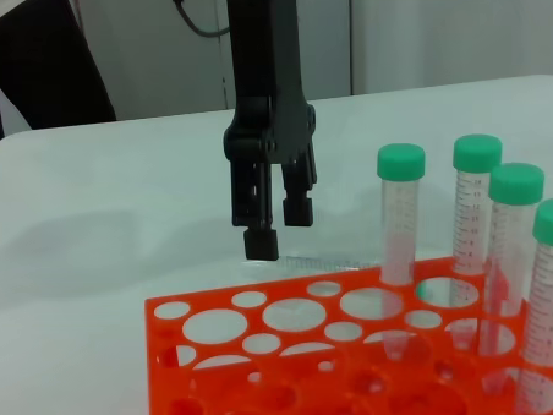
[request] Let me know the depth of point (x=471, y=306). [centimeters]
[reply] 32.7
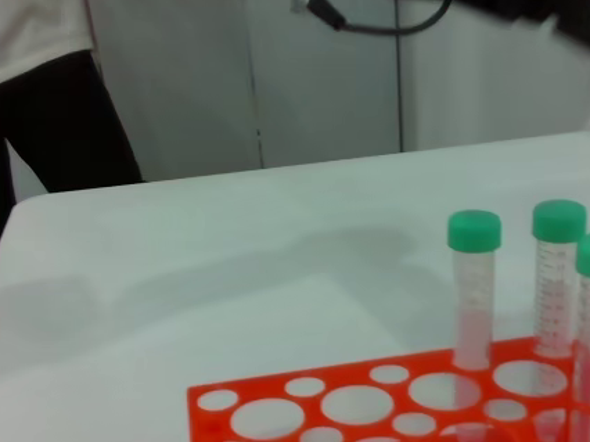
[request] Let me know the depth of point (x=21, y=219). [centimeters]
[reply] 73.1
